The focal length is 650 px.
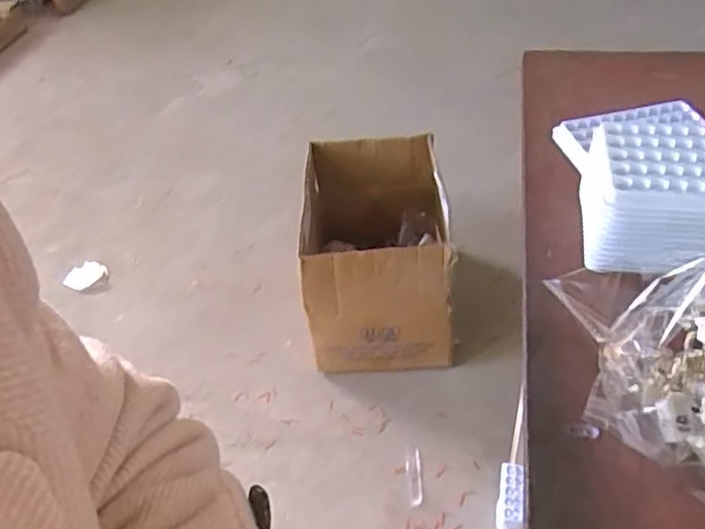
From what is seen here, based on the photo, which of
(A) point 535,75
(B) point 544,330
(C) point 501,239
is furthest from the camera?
(C) point 501,239

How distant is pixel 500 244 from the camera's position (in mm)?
1564

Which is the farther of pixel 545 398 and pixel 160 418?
pixel 545 398

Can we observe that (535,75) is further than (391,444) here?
No

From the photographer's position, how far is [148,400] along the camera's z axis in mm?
356

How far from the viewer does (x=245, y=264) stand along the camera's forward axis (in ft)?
5.26

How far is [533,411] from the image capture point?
0.40 m

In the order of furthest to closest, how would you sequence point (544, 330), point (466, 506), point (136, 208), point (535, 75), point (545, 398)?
point (136, 208), point (466, 506), point (535, 75), point (544, 330), point (545, 398)

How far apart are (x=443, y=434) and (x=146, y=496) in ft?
3.10

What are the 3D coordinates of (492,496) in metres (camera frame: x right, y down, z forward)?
(0.233, 0.386, 1.082)

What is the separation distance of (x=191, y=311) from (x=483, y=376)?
27.28 inches

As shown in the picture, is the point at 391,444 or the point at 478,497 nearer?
the point at 478,497

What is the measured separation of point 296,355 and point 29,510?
3.831 ft

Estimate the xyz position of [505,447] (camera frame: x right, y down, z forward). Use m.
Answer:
(0.271, 0.323, 1.147)

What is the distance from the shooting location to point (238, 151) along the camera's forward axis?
2063mm

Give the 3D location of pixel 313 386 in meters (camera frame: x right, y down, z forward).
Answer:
(-0.076, 0.244, 1.310)

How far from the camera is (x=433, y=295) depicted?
3.723 ft

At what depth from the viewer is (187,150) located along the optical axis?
2.02m

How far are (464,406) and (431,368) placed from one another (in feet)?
0.34

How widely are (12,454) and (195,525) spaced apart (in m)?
0.12

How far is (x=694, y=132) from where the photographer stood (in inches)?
18.68

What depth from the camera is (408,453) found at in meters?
1.18

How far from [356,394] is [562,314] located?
2.875 ft
